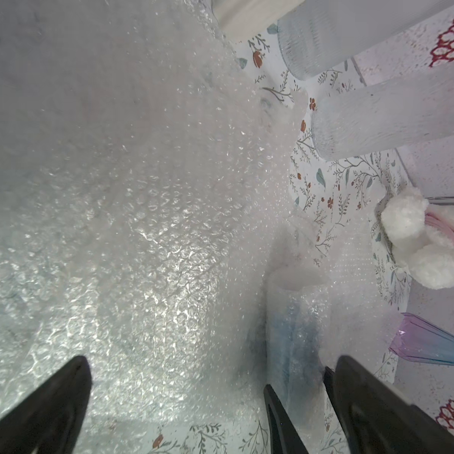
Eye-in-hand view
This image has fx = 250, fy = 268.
Distance from the end of the fingers to the bubble wrap at pixel column 80, row 204, please. Roughly is fine. Reply in plain English. About 14 centimeters from the bubble wrap at pixel column 80, row 204.
